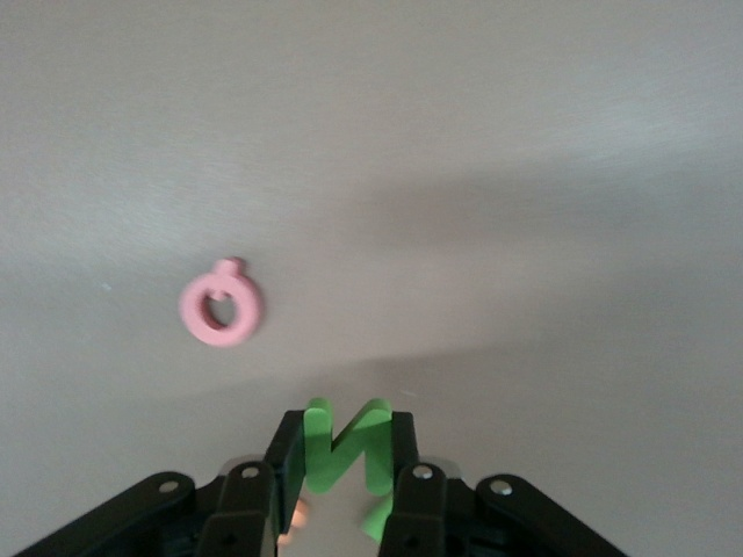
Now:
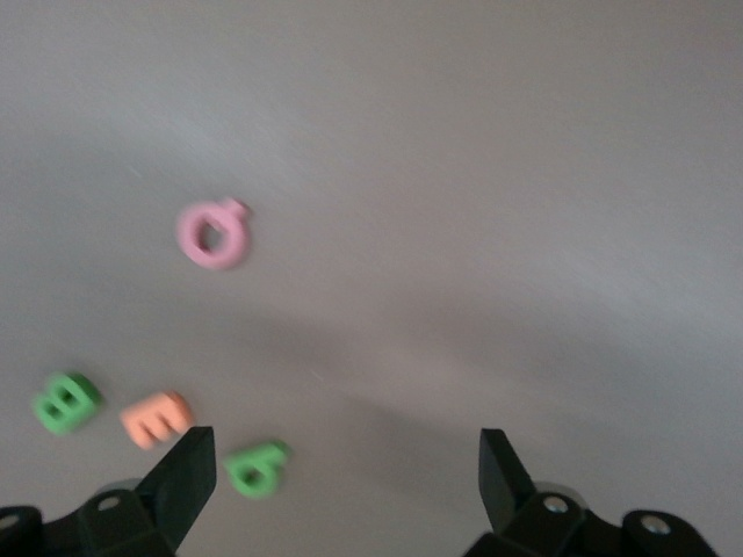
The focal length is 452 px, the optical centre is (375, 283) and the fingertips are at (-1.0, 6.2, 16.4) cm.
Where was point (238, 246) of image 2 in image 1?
[251, 304]
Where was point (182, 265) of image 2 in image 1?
[206, 354]
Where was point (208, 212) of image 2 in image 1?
[205, 287]
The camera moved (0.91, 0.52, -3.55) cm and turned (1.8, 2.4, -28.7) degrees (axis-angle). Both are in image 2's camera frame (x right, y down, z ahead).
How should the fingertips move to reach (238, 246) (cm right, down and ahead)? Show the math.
Match in image 1: (251, 304)
Lens distortion: small
Without the rotation = (251, 304) rotated by (-1.8, -2.4, 28.7) degrees = (233, 250)
Parallax in x = 233 - 238 = -5 px, too small to triangulate
Estimated depth ≈ 23.2 cm
Right of the camera = (x - centre x) × depth / focal length = (238 - 375) × 23.2 / 452 = -7.0 cm
Down from the camera = (y - centre y) × depth / focal length = (246 - 283) × 23.2 / 452 = -1.9 cm
From the fingertips = (right, down, depth) - fingertips = (-7.0, -1.9, 23.2) - (-1.0, 6.2, 16.4) = (-6.0, -8.1, 6.8) cm
If I closed now, would that point be between the fingertips? no
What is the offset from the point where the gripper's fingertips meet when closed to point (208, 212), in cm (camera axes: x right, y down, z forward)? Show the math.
Match in image 1: (205, 287)
Lens distortion: small
Without the rotation = (205, 287) rotated by (-1.8, -2.4, 28.7) degrees = (200, 213)
Parallax in x = 200 - 208 = -8 px, too small to triangulate
Estimated depth ≈ 23.0 cm
Right of the camera = (x - centre x) × depth / focal length = (208 - 375) × 23.0 / 452 = -8.5 cm
Down from the camera = (y - centre y) × depth / focal length = (212 - 283) × 23.0 / 452 = -3.6 cm
From the fingertips = (right, down, depth) - fingertips = (-8.5, -3.6, 23.0) - (-1.0, 6.2, 16.4) = (-7.5, -9.8, 6.6) cm
If I closed now, would that point be between the fingertips? no
